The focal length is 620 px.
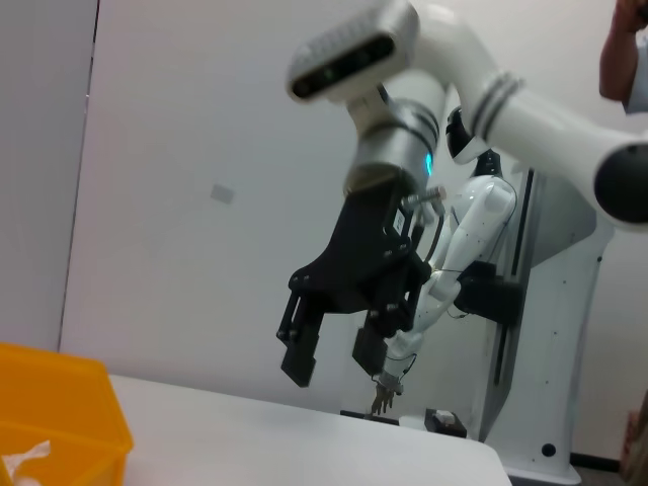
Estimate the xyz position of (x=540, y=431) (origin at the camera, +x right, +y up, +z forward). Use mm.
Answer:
(719, -601, 2009)

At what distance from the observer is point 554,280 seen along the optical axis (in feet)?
6.46

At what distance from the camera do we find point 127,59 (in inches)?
33.62

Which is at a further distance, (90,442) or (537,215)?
(537,215)

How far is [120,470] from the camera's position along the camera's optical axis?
0.48 metres

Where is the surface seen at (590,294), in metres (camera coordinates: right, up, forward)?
(0.874, -0.155, 1.990)

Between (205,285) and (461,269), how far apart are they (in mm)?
1228

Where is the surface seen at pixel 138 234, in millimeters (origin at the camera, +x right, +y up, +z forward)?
(-251, 16, 867)

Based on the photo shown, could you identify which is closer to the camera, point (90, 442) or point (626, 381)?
point (90, 442)

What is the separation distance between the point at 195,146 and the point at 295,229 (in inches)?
7.05

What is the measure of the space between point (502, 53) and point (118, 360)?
2.14 m

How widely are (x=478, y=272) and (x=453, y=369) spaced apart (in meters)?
0.71

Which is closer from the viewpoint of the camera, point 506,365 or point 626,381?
point 506,365

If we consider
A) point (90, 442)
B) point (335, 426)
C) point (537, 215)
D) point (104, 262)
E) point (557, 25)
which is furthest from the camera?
point (557, 25)

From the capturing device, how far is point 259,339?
85.9 centimetres

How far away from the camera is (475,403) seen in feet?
7.02

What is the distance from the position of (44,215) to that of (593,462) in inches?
103.86

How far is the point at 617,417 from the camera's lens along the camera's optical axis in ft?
8.80

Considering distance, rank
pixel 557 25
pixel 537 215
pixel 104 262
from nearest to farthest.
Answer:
pixel 104 262, pixel 537 215, pixel 557 25

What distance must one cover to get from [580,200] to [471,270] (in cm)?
39.7

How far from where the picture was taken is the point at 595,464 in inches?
106.74

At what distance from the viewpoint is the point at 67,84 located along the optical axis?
83.5 centimetres

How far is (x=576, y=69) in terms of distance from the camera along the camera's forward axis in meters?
2.49
